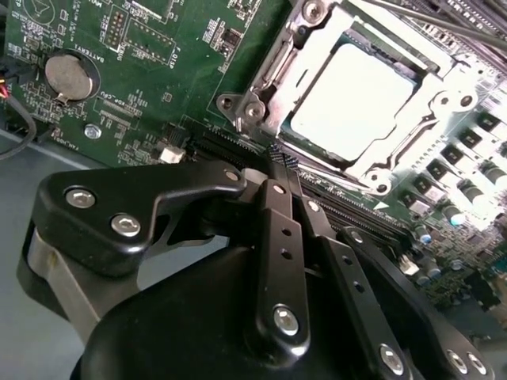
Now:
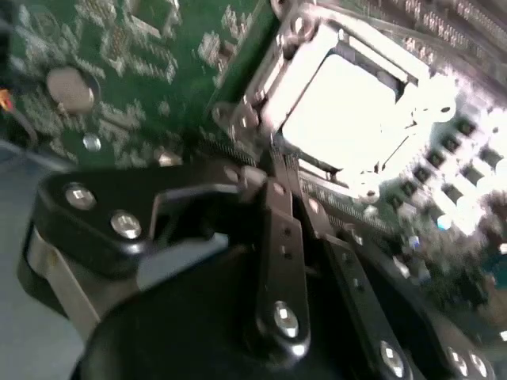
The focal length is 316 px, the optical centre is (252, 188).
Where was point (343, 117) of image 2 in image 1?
[355, 110]
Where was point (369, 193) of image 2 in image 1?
[380, 188]
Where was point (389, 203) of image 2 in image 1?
[400, 200]
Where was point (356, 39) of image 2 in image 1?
[372, 26]
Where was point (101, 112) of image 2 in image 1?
[102, 103]
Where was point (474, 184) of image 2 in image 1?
[493, 182]
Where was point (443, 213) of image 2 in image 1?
[457, 211]
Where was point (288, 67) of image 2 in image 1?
[298, 56]
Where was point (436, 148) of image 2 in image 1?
[453, 143]
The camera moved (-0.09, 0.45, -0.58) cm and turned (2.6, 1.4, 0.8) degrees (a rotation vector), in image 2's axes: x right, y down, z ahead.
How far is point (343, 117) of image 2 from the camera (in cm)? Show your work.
In image 1: (355, 110)
Lens distortion: small
With the camera's turn undone = (355, 110) rotated by (-2.6, -1.4, -0.8) degrees = (345, 124)
Shift in y = 124 - 117 = 7 px, too small to triangulate
Estimated depth ≈ 14.7 cm
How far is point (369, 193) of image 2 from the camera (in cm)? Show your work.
In image 1: (380, 188)
Lens distortion: small
With the camera's turn undone = (380, 188) rotated by (-2.6, -1.4, -0.8) degrees = (371, 201)
Shift in y = 201 - 193 = 8 px, too small to triangulate
Estimated depth ≈ 17.9 cm
